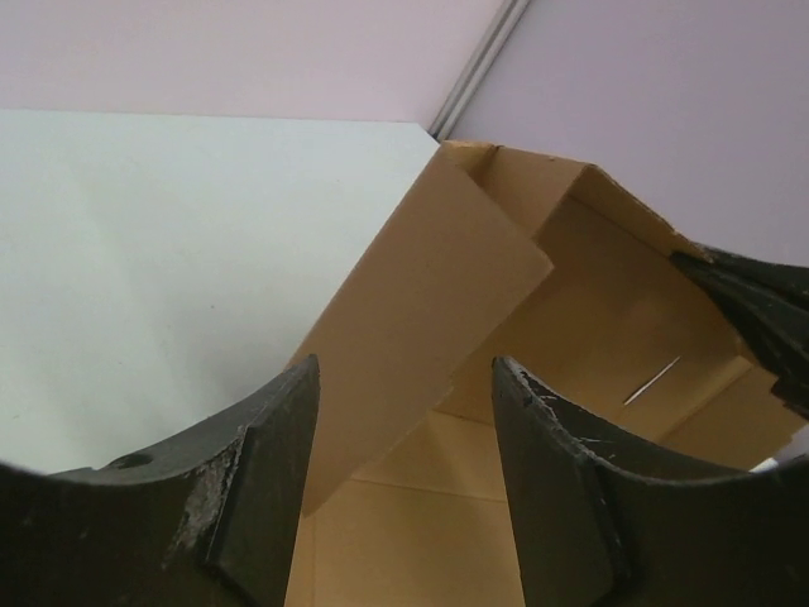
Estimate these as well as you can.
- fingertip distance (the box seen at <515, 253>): 62 millimeters
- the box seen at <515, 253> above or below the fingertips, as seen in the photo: above
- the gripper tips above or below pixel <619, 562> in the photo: above
